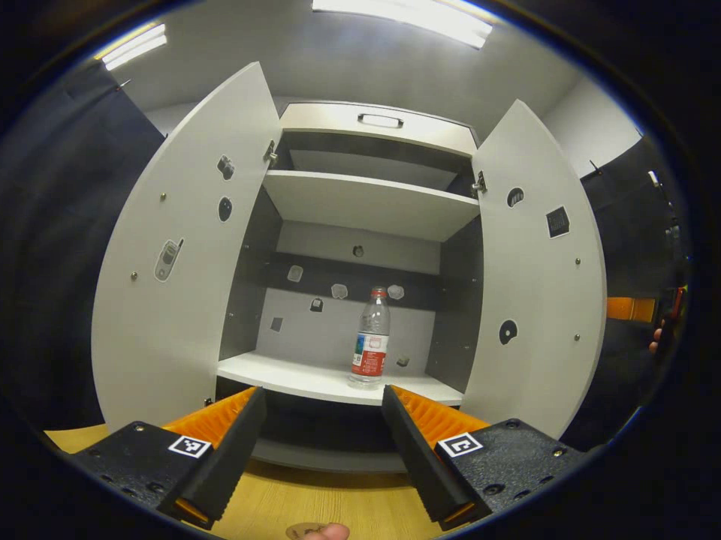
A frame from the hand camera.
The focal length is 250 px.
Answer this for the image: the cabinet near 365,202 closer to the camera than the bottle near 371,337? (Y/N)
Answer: N.
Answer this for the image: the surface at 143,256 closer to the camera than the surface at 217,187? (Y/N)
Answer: Y.
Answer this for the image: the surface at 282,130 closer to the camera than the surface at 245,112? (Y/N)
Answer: N.
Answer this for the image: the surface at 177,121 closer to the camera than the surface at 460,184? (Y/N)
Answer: N.
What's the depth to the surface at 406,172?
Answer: Roughly 24.8 inches.
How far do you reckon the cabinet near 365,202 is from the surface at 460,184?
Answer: Roughly 10.7 inches.
